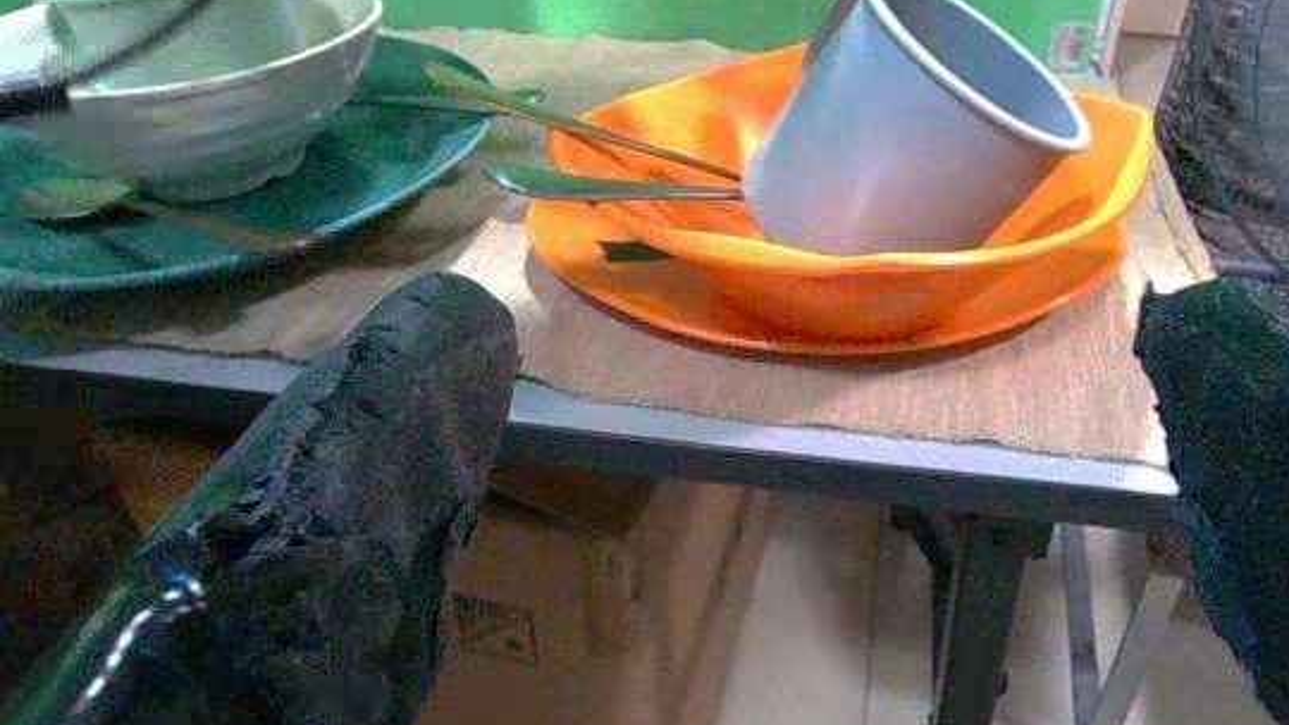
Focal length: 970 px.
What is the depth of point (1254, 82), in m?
0.664
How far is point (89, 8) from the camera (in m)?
0.367
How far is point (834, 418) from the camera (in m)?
0.297
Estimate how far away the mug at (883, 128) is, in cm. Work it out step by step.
Real span ≈ 8.2 cm
Endpoints: (807, 53), (990, 235)
Span in the image = √((990 - 807)² + (235 - 53)²) = 258 px
Distance from the camera = focal length × real span / span in the image = 970 × 8.2 / 258 = 30.8 cm
